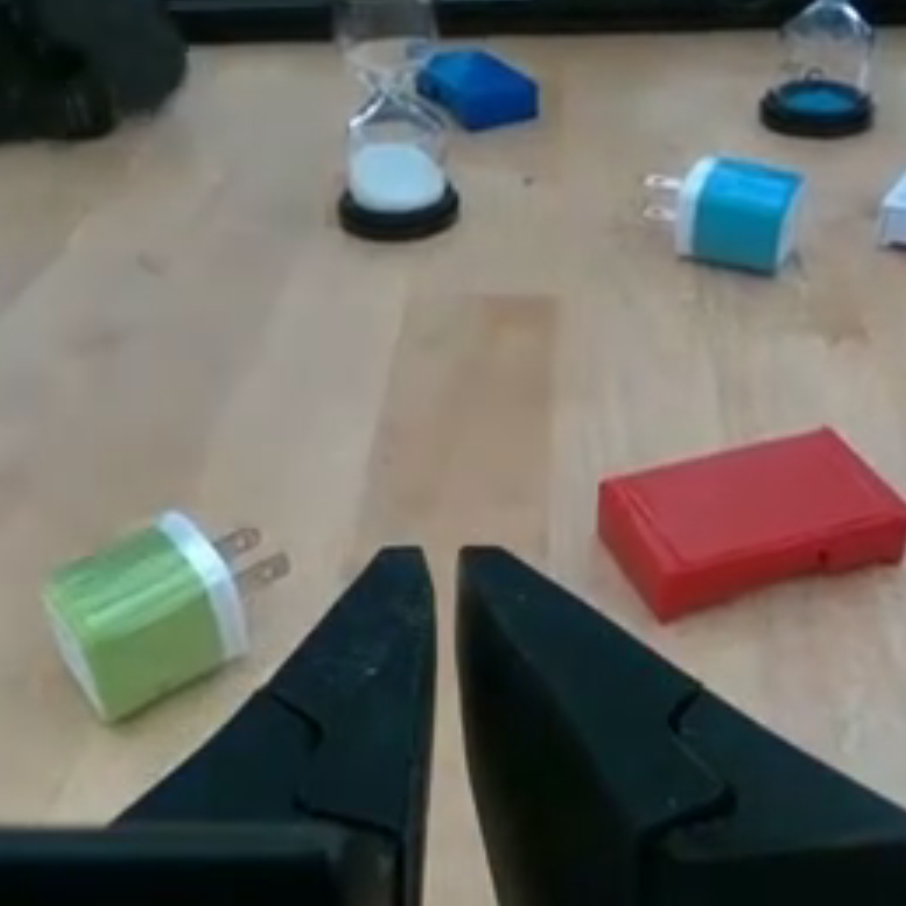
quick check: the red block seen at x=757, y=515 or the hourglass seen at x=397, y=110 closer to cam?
red block
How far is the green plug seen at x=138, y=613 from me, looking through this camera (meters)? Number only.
0.228
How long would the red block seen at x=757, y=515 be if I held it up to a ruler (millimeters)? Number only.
65
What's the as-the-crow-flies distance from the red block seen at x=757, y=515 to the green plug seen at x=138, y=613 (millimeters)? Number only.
138
